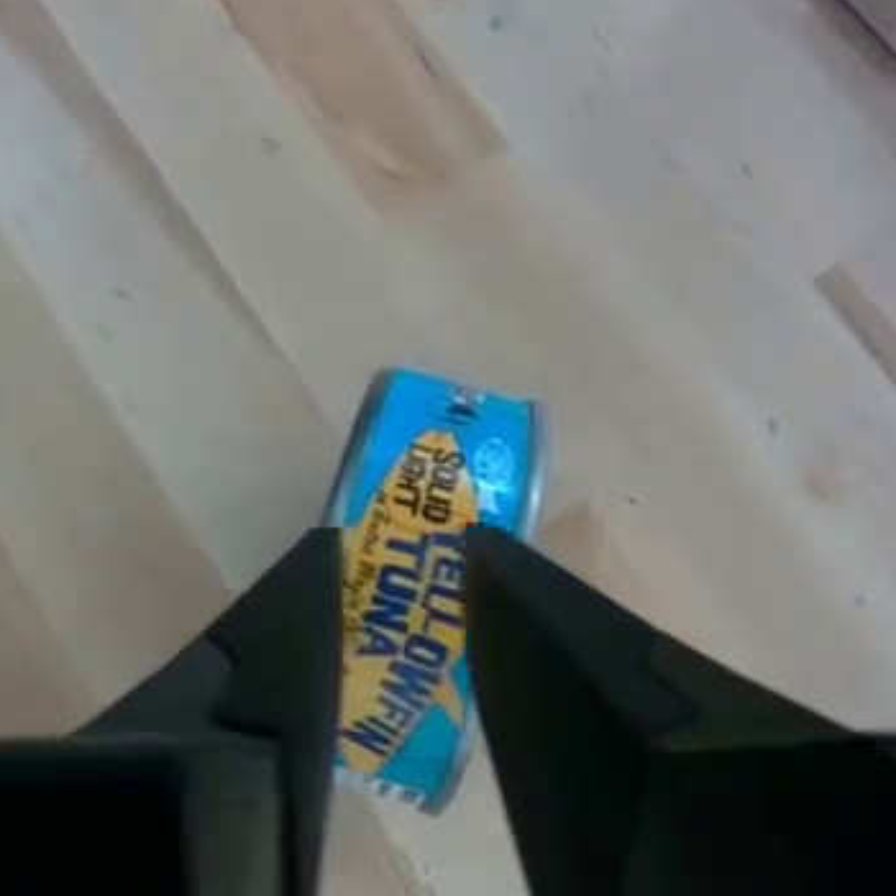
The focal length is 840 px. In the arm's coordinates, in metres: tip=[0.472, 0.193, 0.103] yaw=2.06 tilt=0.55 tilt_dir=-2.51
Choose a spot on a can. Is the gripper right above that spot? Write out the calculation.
Can: at (418, 577)
Where the gripper would land: (417, 576)
Gap right in the image ≈ 0.000 m
Gap up in the image ≈ 0.000 m
Image right, in the arm's axes = (cos(yaw), sin(yaw)) = (cos(2.06), sin(2.06)) = (-0.470, 0.883)
Image up, in the arm's axes = (-sin(yaw), cos(yaw)) = (-0.883, -0.470)
Move = gap right * image right + gap up * image up = 0.000 * (-0.470, 0.883) + 0.000 * (-0.883, -0.470) = (0.000, 0.000) m
Goal = tip + move = (0.472, 0.193) + (0.000, 0.000) = (0.472, 0.193) m
Distance to move = sqrt(0.000^2 + 0.000^2) = 0.000 m
Lined up (within 0.02 m)? 0.000 < 0.02, so yes
